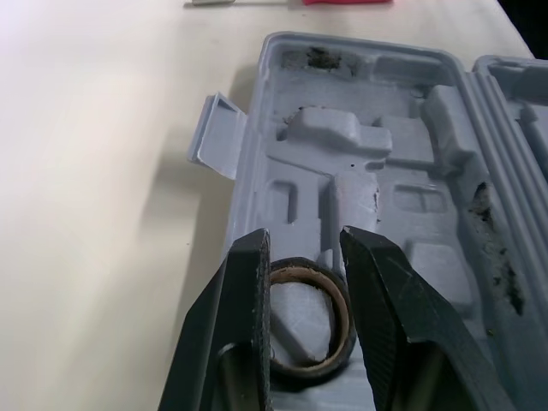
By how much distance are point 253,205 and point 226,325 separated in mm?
74

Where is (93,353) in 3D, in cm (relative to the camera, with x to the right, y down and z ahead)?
(-6.2, 4.9, 10.9)

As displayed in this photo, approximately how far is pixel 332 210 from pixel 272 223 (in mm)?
25

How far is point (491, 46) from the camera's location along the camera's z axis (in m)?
0.26

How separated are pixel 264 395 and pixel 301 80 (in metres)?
0.17

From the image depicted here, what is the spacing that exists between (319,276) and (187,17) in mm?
216

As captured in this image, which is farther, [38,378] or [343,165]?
[343,165]

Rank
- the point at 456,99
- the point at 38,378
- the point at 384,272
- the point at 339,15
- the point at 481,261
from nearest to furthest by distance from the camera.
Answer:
the point at 384,272
the point at 38,378
the point at 481,261
the point at 456,99
the point at 339,15

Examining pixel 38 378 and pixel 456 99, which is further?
pixel 456 99

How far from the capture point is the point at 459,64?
195 mm

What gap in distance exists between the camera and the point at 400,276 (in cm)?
6.9

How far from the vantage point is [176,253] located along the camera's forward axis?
131 millimetres

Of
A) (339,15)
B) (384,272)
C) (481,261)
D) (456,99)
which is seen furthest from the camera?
(339,15)

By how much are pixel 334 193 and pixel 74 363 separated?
0.11 m

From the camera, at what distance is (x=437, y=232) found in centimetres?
14.6

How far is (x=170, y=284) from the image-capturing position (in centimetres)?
12.4

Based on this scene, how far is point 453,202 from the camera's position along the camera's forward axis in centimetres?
15.4

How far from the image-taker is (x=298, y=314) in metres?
0.11

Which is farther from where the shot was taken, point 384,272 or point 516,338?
point 516,338

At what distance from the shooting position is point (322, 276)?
4.64 inches

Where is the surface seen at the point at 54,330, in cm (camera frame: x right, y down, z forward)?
(-7.7, 4.3, 11.2)

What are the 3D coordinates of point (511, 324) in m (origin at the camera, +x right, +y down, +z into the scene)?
(0.083, 0.043, 0.120)

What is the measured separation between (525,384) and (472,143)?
0.342ft
